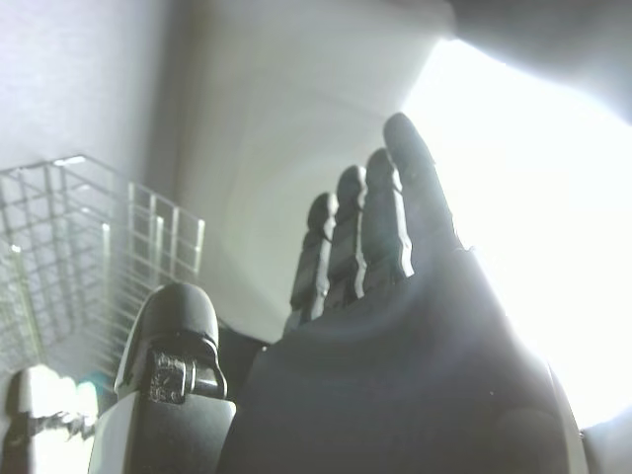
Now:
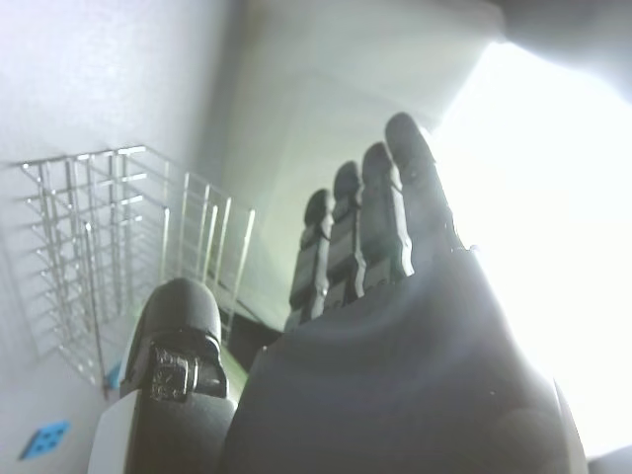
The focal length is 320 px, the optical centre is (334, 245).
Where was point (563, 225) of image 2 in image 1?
[517, 219]
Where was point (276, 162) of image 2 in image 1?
[233, 165]
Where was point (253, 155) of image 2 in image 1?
[208, 159]
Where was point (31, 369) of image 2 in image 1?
out of view
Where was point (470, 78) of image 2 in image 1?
[422, 77]
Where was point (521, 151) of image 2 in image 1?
[475, 148]
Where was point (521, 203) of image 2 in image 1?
[477, 199]
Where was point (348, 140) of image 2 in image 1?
[305, 142]
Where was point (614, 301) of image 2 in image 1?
[569, 289]
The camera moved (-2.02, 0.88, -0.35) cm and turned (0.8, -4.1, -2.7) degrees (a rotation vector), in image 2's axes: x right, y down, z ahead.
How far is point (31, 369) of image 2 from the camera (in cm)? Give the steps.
Match in image 1: out of view, so can't triangulate
Depth by eye ≈ 36.9 cm
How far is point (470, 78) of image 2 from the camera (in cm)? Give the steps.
Match in image 1: (422, 77)
Lens distortion: small
With the camera's turn undone = (422, 77) rotated by (-0.8, 4.1, 2.7) degrees = (454, 84)
Disparity in x = 454 - 470 = -16 px
Pixels from centre = 454 - 334 = 120 px
Depth = (focal length × move right - pixels from centre × move ahead) / disparity = (320 × (-2.02) - 120 × (-0.35)) / (-16) = (-646.4 - (-42)) / (-16) = -604.4 / (-16) = 37.8 cm
